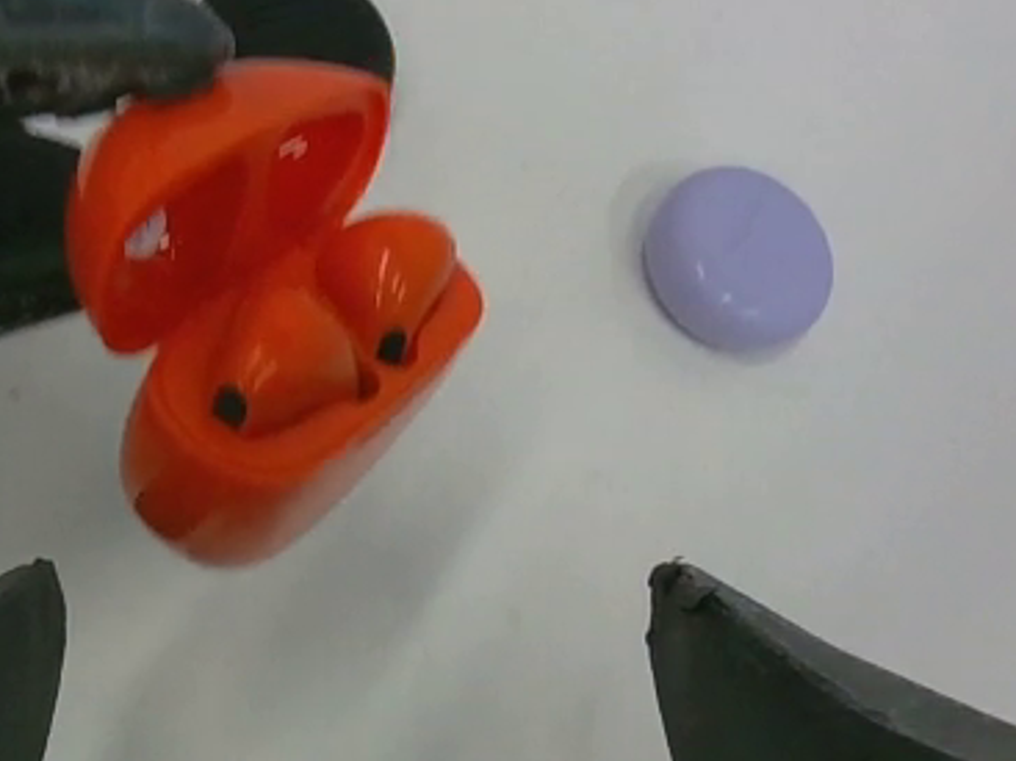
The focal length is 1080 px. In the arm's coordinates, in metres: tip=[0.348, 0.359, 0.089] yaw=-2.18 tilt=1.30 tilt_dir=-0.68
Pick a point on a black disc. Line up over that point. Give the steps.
Black disc: at (292, 9)
Going straight down, the gripper lands at: (256, 686)
Error right in the picture ≈ -0.003 m
Error up in the picture ≈ 0.153 m
Picture right, in the arm's axes = (cos(yaw), sin(yaw)) = (cos(-2.18), sin(-2.18)) = (-0.572, -0.820)
Picture up, in the arm's axes = (-sin(yaw), cos(yaw)) = (0.820, -0.572)
Move = error right × picture right + error up × picture up = -0.003 × (-0.572, -0.820) + 0.153 × (0.820, -0.572) = (0.127, -0.085) m
New position = tip + move = (0.348, 0.359) + (0.127, -0.085) = (0.475, 0.274) m
Length of the move = √(0.127² + (-0.085)²) = 0.153 m
Lined up before moving (within 0.02 m)? 0.153 ≥ 0.02, so no
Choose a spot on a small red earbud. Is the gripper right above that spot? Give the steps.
Small red earbud: at (383, 272)
Going straight down, the gripper lands at: (256, 686)
Error right in the picture ≈ -0.010 m (as if seen from straight overhead; perspective puts the point's pixel right of the landing spot)
Error up in the picture ≈ 0.020 m
Picture right, in the arm's axes = (cos(yaw), sin(yaw)) = (cos(-2.18), sin(-2.18)) = (-0.572, -0.820)
Picture up, in the arm's axes = (-sin(yaw), cos(yaw)) = (0.820, -0.572)
Move = error right × picture right + error up × picture up = -0.010 × (-0.572, -0.820) + 0.020 × (0.820, -0.572) = (0.022, -0.003) m
New position = tip + move = (0.348, 0.359) + (0.022, -0.003) = (0.370, 0.356) m
Length of the move = √(0.022² + (-0.003)²) = 0.022 m
Lined up (within 0.02 m)? 0.022 ≥ 0.02, so no
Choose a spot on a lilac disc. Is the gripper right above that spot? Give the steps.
Lilac disc: at (740, 267)
Going straight down, the gripper lands at: (256, 686)
Error right in the picture ≈ 0.110 m
Error up in the picture ≈ 0.103 m
Picture right, in the arm's axes = (cos(yaw), sin(yaw)) = (cos(-2.18), sin(-2.18)) = (-0.572, -0.820)
Picture up, in the arm's axes = (-sin(yaw), cos(yaw)) = (0.820, -0.572)
Move = error right × picture right + error up × picture up = 0.110 × (-0.572, -0.820) + 0.103 × (0.820, -0.572) = (0.022, -0.149) m
New position = tip + move = (0.348, 0.359) + (0.022, -0.149) = (0.370, 0.210) m
Length of the move = √(0.022² + (-0.149)²) = 0.151 m
Lined up (within 0.02 m)? 0.151 ≥ 0.02, so no
